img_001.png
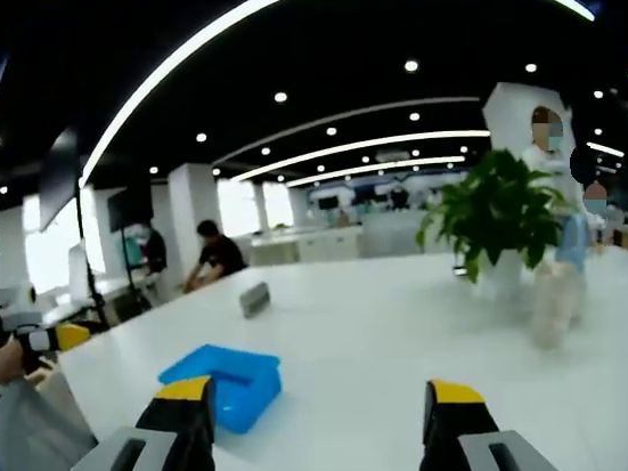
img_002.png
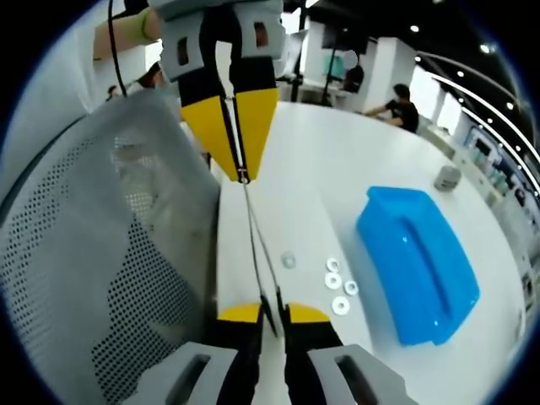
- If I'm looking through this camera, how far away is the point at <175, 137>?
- 0.5 ft
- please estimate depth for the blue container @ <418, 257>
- 0.6 ft
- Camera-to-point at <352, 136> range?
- 1.4 ft
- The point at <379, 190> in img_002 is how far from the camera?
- 0.5 ft
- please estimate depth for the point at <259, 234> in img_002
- 0.6 ft
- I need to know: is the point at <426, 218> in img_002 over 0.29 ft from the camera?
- yes
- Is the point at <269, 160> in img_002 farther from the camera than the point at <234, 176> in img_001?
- no
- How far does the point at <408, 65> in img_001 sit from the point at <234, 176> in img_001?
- 13.3 ft
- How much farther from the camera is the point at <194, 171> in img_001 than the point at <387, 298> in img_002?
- 12.0 ft
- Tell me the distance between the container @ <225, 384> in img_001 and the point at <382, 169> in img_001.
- 16.4 ft
